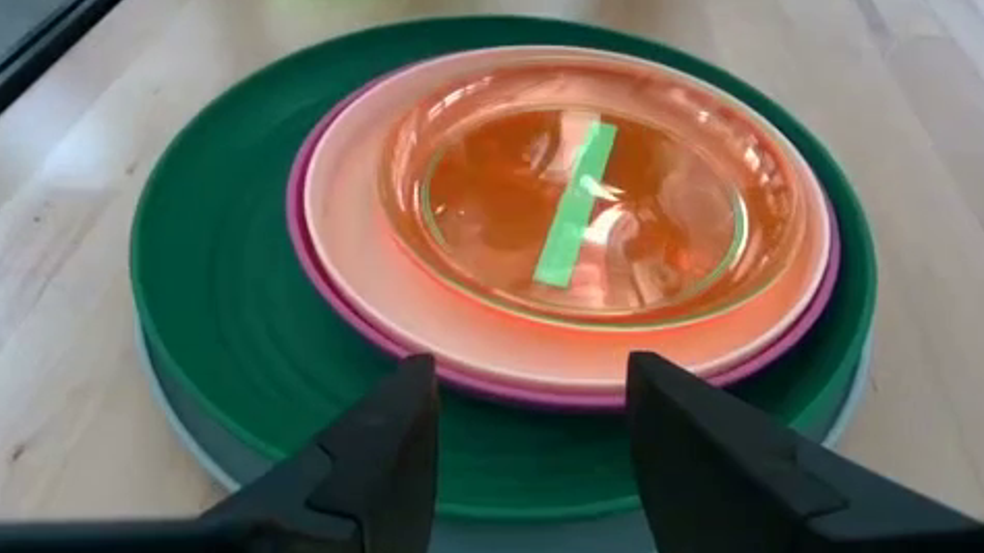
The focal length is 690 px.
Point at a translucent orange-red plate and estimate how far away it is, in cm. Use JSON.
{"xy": [589, 204], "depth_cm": 25.4}
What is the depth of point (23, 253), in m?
0.269
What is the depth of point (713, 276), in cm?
22.1
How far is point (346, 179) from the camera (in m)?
0.249
